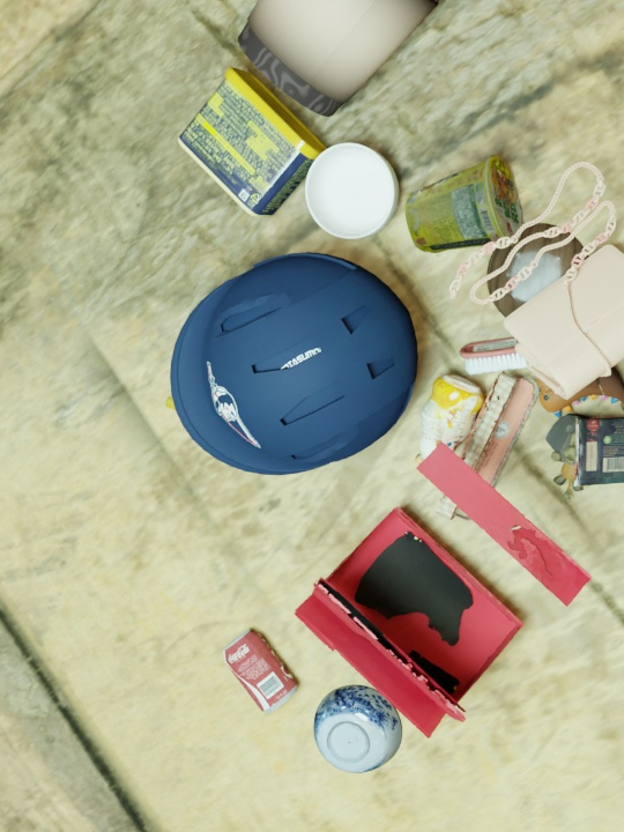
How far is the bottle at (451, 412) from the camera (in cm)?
121.3
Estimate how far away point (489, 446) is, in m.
1.182
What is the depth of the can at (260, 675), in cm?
131.1
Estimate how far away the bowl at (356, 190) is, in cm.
119.9
